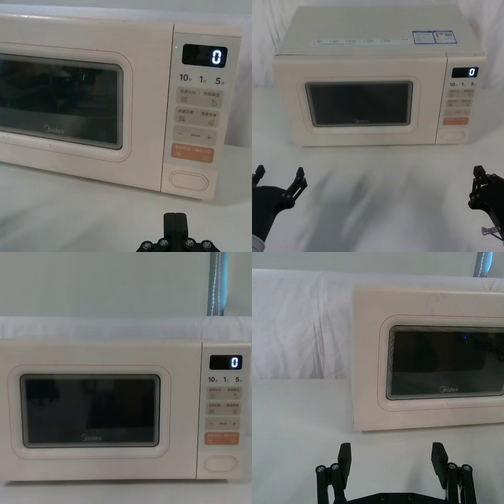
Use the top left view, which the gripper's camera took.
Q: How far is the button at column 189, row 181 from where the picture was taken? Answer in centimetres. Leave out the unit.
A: 35.8
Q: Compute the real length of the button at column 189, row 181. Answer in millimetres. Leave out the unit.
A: 58
